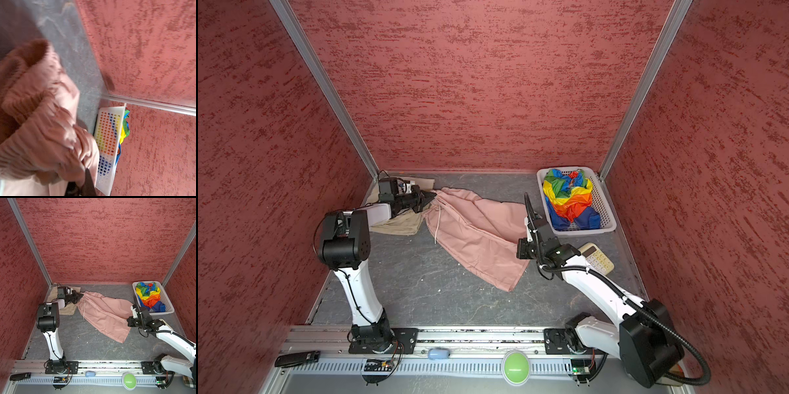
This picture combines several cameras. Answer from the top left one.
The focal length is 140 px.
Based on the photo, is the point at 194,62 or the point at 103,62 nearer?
the point at 194,62

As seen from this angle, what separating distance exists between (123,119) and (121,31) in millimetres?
325

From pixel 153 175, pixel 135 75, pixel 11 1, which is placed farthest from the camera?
pixel 153 175

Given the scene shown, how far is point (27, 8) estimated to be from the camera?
147 millimetres

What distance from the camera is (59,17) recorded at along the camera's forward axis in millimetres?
211

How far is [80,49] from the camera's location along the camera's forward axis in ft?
1.015

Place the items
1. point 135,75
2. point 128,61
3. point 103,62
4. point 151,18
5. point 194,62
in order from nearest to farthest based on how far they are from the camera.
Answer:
point 151,18 < point 194,62 < point 128,61 < point 103,62 < point 135,75

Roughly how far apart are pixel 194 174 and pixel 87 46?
83.5cm

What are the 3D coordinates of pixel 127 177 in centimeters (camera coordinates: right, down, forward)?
(16.3, 42.3, 83.2)

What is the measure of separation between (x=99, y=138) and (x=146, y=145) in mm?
407

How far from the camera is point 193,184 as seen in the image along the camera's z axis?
782 millimetres

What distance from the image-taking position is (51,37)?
7.79 inches

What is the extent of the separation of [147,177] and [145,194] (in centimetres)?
8.1

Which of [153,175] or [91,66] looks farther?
[153,175]

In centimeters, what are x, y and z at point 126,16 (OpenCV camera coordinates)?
(5.7, -16.1, 30.3)

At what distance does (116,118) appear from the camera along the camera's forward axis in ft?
1.820

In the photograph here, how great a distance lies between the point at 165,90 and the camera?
2.171 feet

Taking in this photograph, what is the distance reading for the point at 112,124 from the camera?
1.827 feet

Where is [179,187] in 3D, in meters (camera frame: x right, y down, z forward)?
(0.412, 0.433, 0.787)

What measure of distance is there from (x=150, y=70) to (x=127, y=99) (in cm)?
41.8

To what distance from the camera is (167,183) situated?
0.799 m

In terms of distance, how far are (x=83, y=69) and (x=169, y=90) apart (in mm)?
457

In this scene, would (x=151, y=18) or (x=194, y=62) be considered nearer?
(x=151, y=18)
